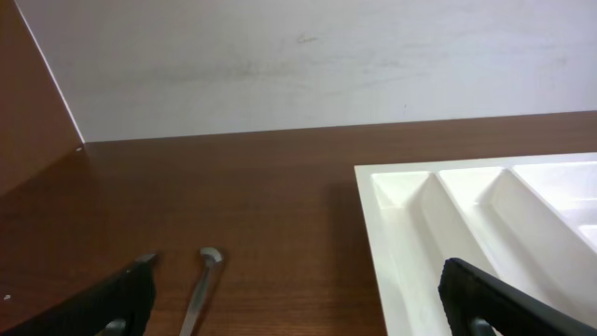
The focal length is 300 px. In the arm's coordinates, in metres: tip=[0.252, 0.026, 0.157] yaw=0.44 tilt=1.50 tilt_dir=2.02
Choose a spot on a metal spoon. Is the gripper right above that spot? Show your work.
Metal spoon: at (212, 257)
Going straight down, the gripper lands: below the image
Offset right in the image ≈ -0.112 m
Offset up in the image ≈ 0.173 m
Image right, in the arm's axes = (cos(yaw), sin(yaw)) = (cos(0.44), sin(0.44)) = (0.905, 0.426)
Image up, in the arm's axes = (-sin(yaw), cos(yaw)) = (-0.426, 0.905)
Move = offset right · image right + offset up · image up = -0.112 · (0.905, 0.426) + 0.173 · (-0.426, 0.905) = (-0.175, 0.109) m
Goal = tip + move = (0.252, 0.026) + (-0.175, 0.109) = (0.077, 0.135) m
Distance to move = √((-0.175)² + 0.109²) = 0.206 m
Lined up (within 0.02 m)? 0.206 ≥ 0.02, so no
